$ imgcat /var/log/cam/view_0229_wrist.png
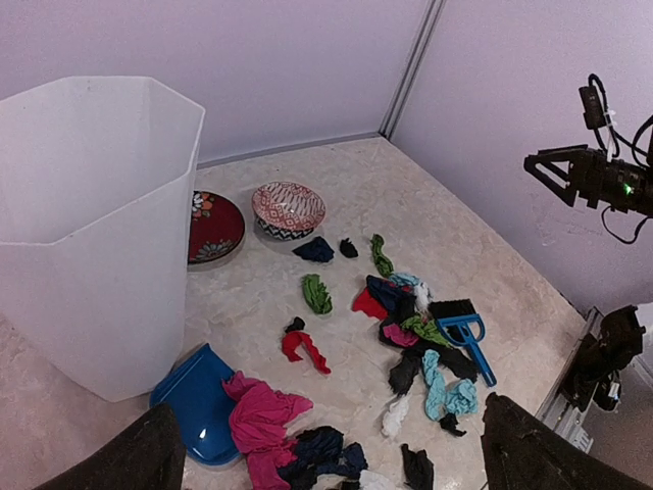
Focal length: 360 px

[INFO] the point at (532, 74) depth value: 25 inches
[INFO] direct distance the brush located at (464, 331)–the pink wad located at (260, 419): 13 inches
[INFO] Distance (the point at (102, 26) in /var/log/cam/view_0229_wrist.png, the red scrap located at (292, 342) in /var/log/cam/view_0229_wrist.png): 21 inches
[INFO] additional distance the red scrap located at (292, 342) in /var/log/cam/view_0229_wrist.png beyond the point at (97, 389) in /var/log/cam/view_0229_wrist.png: 6 inches
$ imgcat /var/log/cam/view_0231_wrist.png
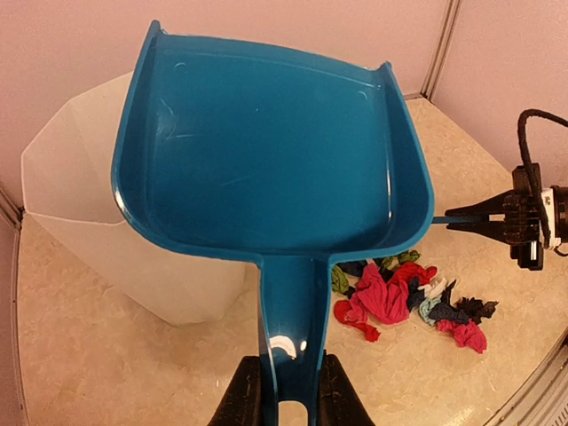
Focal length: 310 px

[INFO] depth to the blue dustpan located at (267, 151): 5 inches
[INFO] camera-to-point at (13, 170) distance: 19 inches
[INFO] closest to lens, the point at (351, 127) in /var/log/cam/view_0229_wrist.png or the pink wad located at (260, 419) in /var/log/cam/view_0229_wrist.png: the pink wad located at (260, 419) in /var/log/cam/view_0229_wrist.png
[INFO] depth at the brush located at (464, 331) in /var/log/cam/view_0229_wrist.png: 21 inches
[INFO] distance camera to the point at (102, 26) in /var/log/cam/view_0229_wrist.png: 15 inches
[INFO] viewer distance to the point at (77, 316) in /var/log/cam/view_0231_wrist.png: 16 inches
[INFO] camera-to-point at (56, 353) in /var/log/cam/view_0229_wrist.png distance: 8 inches
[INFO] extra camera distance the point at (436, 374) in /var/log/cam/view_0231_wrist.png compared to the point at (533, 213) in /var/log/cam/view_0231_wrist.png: 6 inches
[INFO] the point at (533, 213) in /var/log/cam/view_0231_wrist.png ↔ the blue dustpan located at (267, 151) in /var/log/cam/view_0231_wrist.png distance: 10 inches
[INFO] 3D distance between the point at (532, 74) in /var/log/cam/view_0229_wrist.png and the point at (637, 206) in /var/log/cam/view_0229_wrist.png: 19 inches
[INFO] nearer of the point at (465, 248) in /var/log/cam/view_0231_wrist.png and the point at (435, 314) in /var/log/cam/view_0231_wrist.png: the point at (435, 314) in /var/log/cam/view_0231_wrist.png
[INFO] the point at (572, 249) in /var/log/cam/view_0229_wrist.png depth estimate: 27 inches
